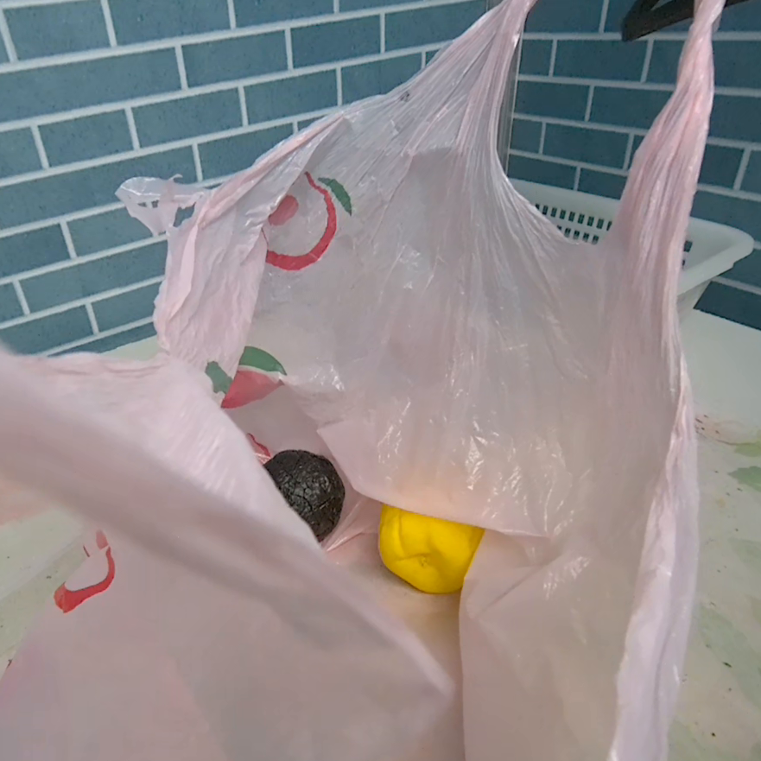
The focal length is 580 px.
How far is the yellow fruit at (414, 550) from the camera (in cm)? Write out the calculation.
Real size ~ 5.0 cm
Opposite edges: (379, 542), (470, 564)
Size in pixels = sqrt((470 - 379)**2 + (564 - 542)**2) = 94 px
Distance = focal length * real size / size in pixels = 580 * 5.0 / 94 = 30.9 cm
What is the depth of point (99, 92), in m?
0.57
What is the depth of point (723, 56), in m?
0.57
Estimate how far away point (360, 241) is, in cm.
26.0
